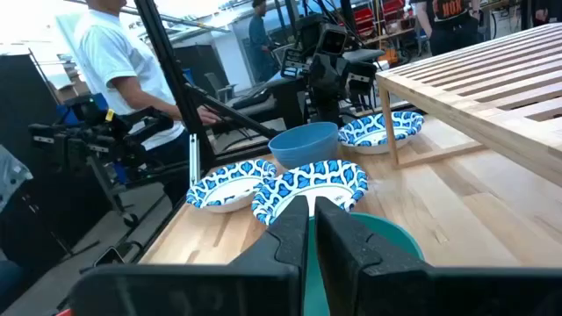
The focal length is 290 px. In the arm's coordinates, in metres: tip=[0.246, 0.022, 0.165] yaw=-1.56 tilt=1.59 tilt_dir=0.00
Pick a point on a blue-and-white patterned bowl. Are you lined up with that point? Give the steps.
Blue-and-white patterned bowl: at (332, 179)
Spot straight below the gripper: below the picture
Error right in the picture ≈ 0.027 m
Error up in the picture ≈ 0.371 m
Picture right, in the arm's axes = (cos(yaw), sin(yaw)) = (cos(-1.56), sin(-1.56)) = (0.011, -1.000)
Picture up, in the arm's axes = (-sin(yaw), cos(yaw)) = (1.000, 0.011)
Move = error right * picture right + error up * picture up = 0.027 * (0.011, -1.000) + 0.371 * (1.000, 0.011) = (0.371, -0.023) m
New position = tip + move = (0.246, 0.022) + (0.371, -0.023) = (0.617, -0.001) m
Distance to move = sqrt(0.371^2 + (-0.023)^2) = 0.372 m
Lined up (within 0.02 m)? 0.372 >= 0.02, so no
